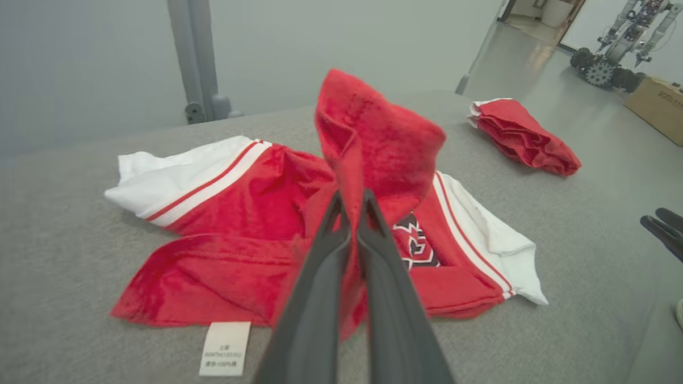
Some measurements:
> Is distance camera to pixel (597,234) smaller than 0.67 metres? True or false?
true
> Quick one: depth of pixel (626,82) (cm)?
~231.8 centimetres
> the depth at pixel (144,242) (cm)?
~19.6 centimetres
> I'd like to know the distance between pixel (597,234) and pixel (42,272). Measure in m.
~0.543 metres
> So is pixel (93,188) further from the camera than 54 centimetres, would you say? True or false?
false
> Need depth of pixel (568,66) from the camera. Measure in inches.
~108.1 inches
